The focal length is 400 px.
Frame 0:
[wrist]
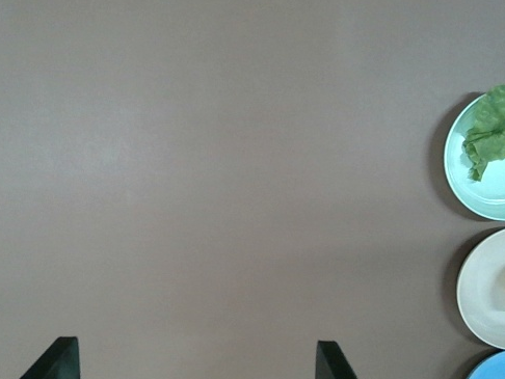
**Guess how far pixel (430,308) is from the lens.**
65.3 cm, roughly.

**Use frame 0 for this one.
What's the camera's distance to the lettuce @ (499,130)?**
It's 61.0 cm away.

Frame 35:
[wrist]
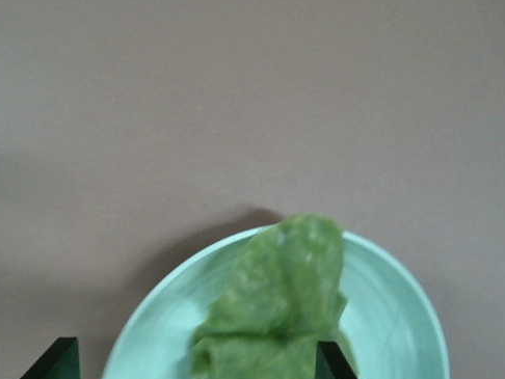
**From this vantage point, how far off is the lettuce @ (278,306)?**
Depth: 19.3 cm.

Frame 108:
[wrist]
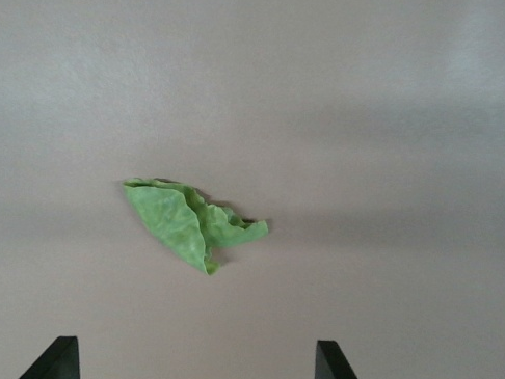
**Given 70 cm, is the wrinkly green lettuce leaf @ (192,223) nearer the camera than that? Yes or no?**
yes

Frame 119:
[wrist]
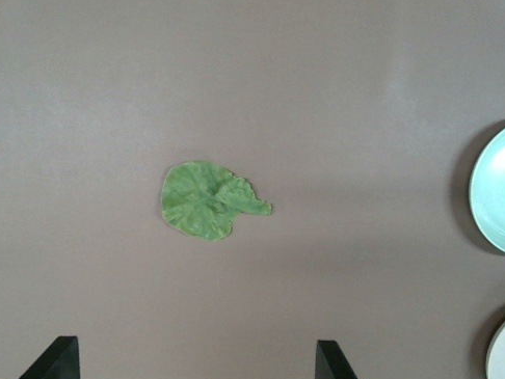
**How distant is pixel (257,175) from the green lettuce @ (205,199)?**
About 7.8 cm apart.

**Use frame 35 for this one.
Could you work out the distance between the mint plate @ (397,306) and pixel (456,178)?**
9.7 cm

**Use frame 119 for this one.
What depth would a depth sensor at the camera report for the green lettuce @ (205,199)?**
The camera is 54.9 cm from the green lettuce @ (205,199).

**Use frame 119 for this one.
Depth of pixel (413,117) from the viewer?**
Around 57.1 cm.

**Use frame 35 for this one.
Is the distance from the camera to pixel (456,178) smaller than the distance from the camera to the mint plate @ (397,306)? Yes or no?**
no

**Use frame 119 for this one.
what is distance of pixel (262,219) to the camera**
56.2 cm, roughly.

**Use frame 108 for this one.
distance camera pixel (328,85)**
Close to 33.9 cm.

